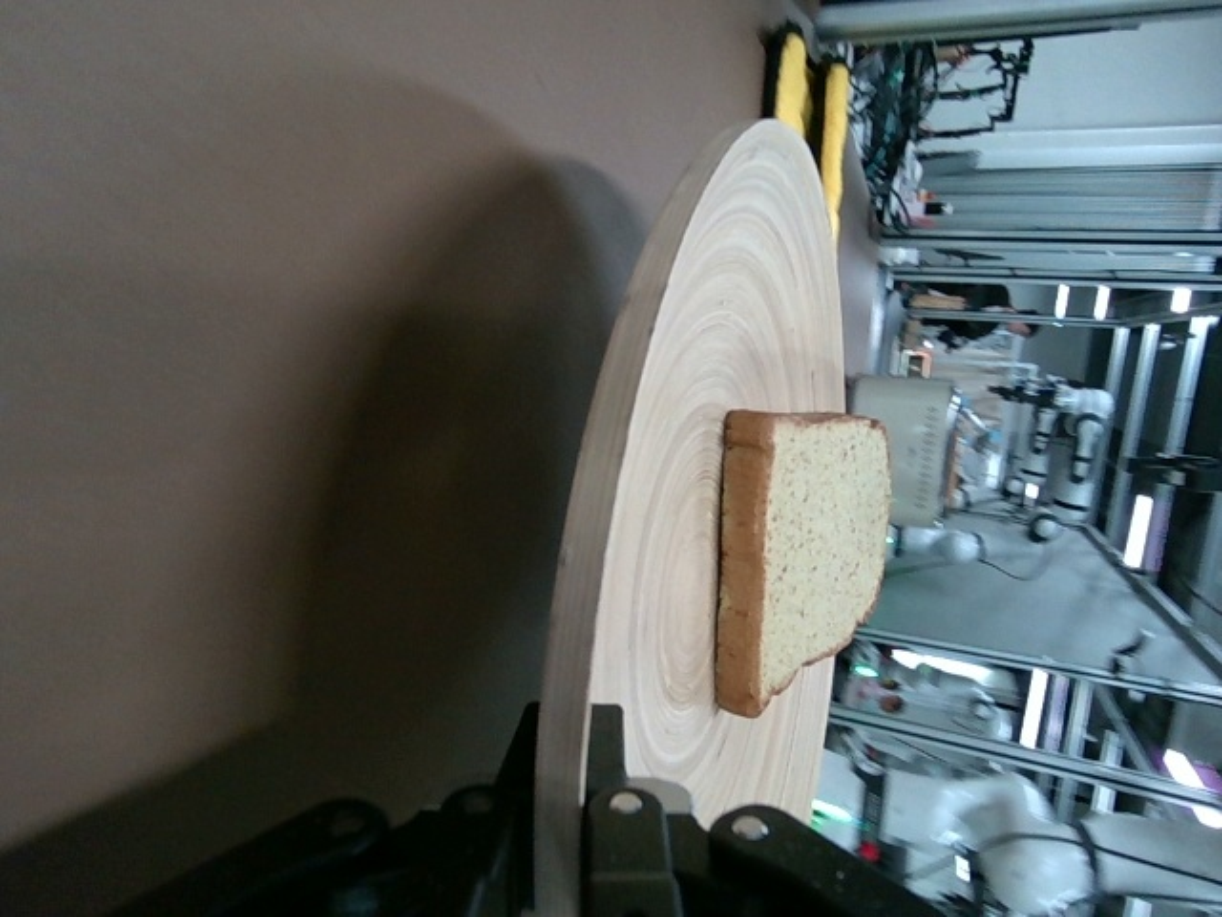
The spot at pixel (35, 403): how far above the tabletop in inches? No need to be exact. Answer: The spot at pixel (35, 403) is 0 inches above the tabletop.
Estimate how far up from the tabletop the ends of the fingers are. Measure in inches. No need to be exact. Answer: The fingertips are 2 inches off the tabletop.
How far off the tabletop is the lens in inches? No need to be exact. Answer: The lens's height over the tabletop is 4 inches.
